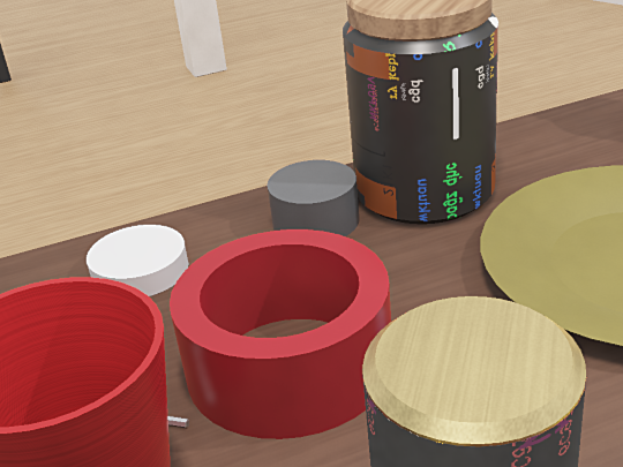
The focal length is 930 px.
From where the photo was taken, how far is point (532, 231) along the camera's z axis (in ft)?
1.736

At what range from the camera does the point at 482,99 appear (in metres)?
0.530

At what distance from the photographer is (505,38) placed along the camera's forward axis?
268.5 centimetres

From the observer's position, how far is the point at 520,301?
46.7cm

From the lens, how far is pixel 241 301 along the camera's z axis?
48.0 cm

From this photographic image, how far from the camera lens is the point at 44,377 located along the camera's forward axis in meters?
0.395

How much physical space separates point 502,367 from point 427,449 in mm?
34

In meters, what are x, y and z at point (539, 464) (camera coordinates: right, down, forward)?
(0.064, 0.065, 0.254)

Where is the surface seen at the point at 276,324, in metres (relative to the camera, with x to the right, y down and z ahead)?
(-0.019, 0.049, 0.494)

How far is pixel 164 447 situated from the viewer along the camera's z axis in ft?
1.200

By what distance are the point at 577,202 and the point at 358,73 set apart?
153 mm

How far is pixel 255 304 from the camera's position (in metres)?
0.486

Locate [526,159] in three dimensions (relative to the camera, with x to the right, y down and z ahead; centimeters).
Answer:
(14.5, -5.0, 62.2)

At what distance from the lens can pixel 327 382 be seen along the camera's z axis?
1.339 ft

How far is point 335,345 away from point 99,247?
0.675 ft
